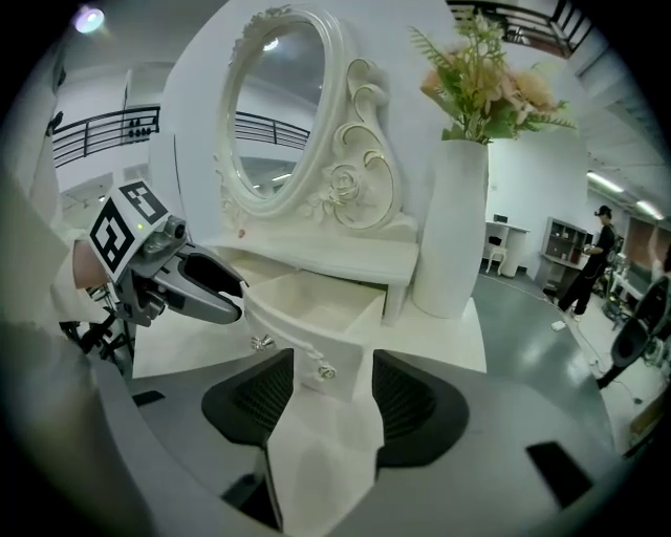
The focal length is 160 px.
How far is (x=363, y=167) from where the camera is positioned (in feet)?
0.765

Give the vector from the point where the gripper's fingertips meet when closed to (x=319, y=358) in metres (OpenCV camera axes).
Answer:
(-0.003, 0.009, 0.001)

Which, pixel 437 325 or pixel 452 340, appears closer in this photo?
pixel 452 340

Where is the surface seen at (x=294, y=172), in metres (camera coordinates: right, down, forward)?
(-0.081, -0.211, 0.294)

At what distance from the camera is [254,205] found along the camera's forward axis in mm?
416

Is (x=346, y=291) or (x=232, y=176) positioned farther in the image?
(x=232, y=176)

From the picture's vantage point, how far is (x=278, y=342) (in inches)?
4.63

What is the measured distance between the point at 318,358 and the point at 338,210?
254mm

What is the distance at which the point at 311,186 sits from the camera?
0.968 ft

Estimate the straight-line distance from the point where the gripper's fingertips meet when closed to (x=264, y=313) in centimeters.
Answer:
5.6

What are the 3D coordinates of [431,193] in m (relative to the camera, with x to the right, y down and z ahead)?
(0.164, -0.133, 0.223)

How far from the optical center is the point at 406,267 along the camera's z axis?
16.4cm

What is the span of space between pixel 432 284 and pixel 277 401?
233 mm

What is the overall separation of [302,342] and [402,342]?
0.140 metres

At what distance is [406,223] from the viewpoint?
236mm

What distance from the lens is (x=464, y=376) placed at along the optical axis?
48 millimetres

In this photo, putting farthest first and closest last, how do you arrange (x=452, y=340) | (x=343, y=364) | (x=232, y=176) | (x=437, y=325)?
(x=232, y=176), (x=437, y=325), (x=452, y=340), (x=343, y=364)

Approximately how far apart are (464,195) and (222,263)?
330 mm

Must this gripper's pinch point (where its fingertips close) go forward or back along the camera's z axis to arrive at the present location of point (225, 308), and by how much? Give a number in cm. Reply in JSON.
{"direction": "forward", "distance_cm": 4.1}

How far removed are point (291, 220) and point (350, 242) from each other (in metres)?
0.183

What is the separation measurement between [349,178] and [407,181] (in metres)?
0.101

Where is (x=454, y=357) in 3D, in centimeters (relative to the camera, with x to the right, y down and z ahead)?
(14.7, 10.1, 15.0)

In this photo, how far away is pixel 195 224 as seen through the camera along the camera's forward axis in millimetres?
1122

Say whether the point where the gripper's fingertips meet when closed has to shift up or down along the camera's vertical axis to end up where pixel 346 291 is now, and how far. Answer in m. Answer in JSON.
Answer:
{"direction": "up", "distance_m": 0.028}

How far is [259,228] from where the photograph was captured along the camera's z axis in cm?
45.2

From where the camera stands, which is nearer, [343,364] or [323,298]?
[343,364]

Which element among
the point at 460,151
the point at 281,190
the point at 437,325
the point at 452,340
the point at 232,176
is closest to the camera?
the point at 460,151
